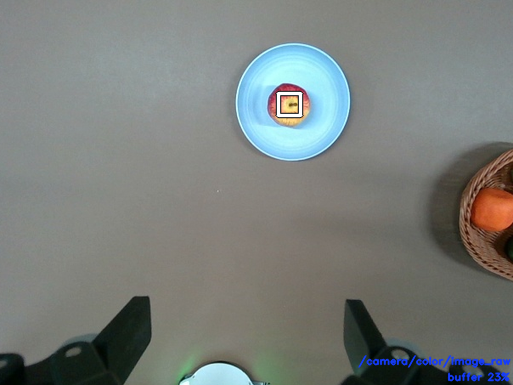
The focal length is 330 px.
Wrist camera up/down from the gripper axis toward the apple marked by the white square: up
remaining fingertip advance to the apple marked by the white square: 0.386 m
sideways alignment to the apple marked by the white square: right by 0.043 m
